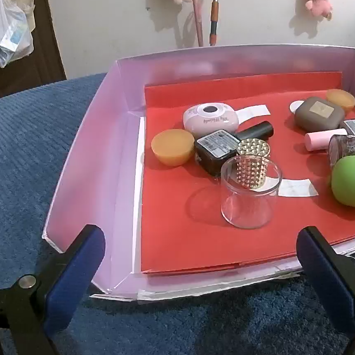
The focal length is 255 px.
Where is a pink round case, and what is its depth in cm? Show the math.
Pixel: (209, 117)
Edges: (183, 124), (237, 114)
Span in the image = √((237 - 183)² + (124 - 114)²) = 55 px
Real span ≈ 5.1 cm
Depth = focal length × real span / span in the image = 255 × 5.1 / 55 = 23.6 cm
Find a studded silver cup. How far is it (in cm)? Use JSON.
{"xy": [253, 159], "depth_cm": 17.7}
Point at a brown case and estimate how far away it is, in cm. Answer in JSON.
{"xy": [319, 113], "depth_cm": 23.7}
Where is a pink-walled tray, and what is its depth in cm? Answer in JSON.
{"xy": [103, 126], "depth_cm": 19.4}
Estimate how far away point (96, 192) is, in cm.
15.8
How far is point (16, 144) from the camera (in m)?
0.268
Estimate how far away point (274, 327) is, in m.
0.114
